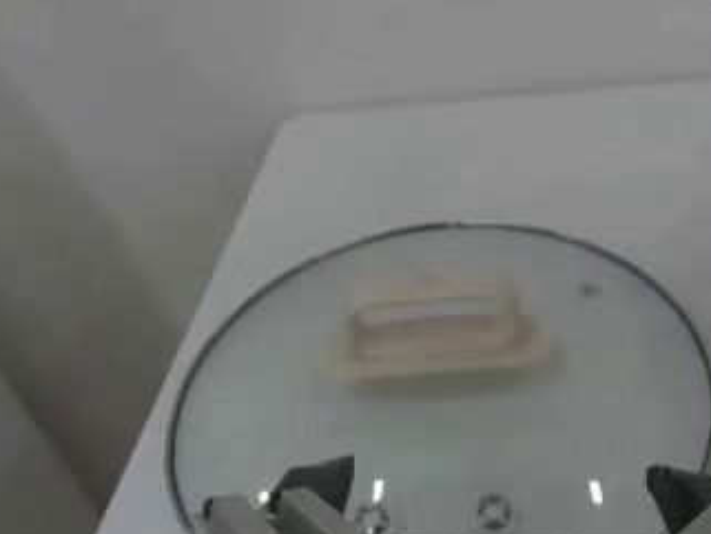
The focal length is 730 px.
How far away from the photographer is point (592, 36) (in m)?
0.588

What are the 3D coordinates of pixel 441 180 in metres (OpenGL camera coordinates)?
(0.064, 0.062, -0.529)

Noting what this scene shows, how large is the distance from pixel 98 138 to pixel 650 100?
1.579 ft

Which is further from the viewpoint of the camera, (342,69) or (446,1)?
(342,69)

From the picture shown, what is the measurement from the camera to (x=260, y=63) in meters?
0.635

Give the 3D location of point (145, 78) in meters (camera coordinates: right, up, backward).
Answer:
(-0.174, 0.158, -0.655)

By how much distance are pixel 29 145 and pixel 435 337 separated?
51.0 cm

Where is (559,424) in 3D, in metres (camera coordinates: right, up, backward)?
(0.096, -0.074, -0.331)

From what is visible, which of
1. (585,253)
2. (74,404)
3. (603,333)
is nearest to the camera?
(603,333)

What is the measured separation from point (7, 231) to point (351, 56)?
0.391 m

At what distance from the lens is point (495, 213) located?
48.5 cm

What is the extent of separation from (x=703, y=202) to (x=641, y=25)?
199mm

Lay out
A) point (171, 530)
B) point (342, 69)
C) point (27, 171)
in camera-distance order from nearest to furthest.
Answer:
point (171, 530), point (342, 69), point (27, 171)

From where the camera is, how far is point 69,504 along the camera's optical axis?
768mm

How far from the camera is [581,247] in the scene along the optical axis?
0.430 meters

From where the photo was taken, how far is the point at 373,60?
2.040 ft

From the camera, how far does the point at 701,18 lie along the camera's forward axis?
22.36 inches

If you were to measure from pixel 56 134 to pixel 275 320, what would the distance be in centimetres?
37.0

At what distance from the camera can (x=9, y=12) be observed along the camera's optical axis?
63.2 centimetres

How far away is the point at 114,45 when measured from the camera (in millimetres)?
640

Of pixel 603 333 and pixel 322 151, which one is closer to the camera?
pixel 603 333

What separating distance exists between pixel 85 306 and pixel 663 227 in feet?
2.004

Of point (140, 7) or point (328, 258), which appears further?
point (140, 7)
